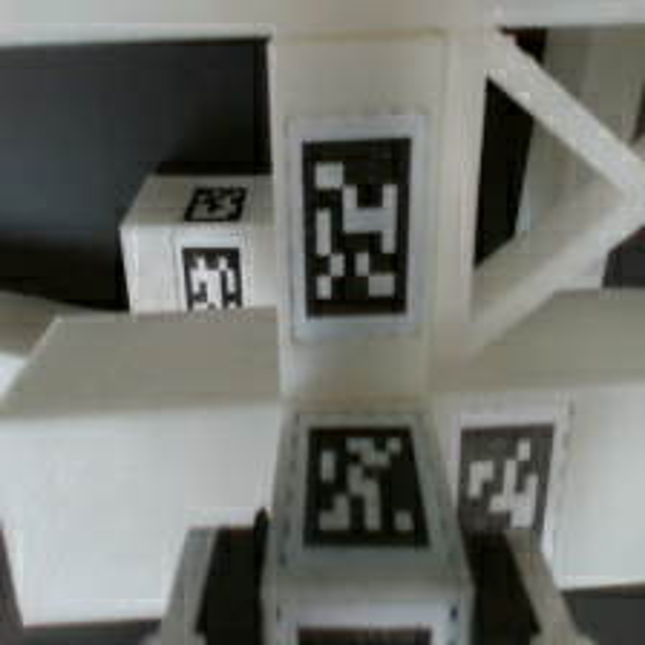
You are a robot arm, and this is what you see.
The 3D distance between the tagged white block at x=364, y=485 and the spot at x=617, y=323 comes to 7.6 centimetres.
From the camera's viewpoint, the farther of the tagged white block at x=364, y=485 and the spot at x=145, y=476 is the spot at x=145, y=476.
Of the spot at x=617, y=323 and the tall bar at x=364, y=217, the one sitting further away is the spot at x=617, y=323.
The spot at x=61, y=537 sits deeper in the scene than the spot at x=283, y=465, by 2.1 centimetres.
The distance from the camera to the spot at x=200, y=272 comes out to 15.8 centimetres.
Relative to the camera, the spot at x=349, y=231 sits at a depth of 8.6 centimetres.
distance from the spot at x=519, y=344 to the tall bar at x=364, y=217 is roughly 4.5 centimetres
